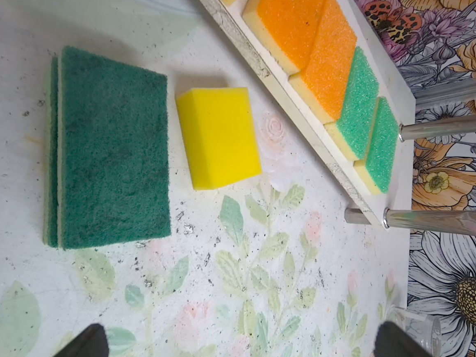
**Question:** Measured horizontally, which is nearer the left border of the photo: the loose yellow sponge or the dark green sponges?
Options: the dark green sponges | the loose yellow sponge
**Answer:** the dark green sponges

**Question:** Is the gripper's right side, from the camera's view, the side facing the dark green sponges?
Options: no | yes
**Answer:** no

